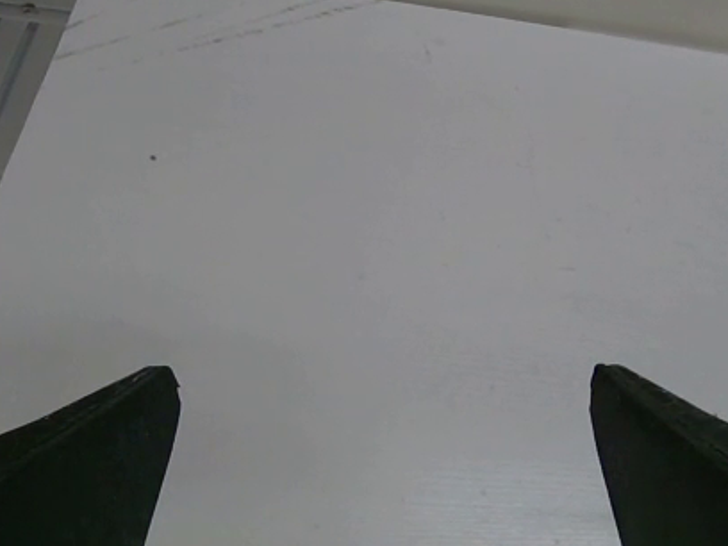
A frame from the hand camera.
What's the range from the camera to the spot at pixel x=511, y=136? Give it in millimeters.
It's about 561 mm away.
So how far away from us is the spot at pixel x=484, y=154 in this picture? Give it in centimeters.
The spot at pixel x=484, y=154 sits about 54.8 cm away.
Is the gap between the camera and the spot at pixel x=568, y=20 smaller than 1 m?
yes
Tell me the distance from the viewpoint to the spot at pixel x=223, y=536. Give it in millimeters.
Estimated at 375 mm.
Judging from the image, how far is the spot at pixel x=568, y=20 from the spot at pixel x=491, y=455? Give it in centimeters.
That's roughly 42.9 cm.
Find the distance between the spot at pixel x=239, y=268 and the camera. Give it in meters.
Approximately 0.467 m.
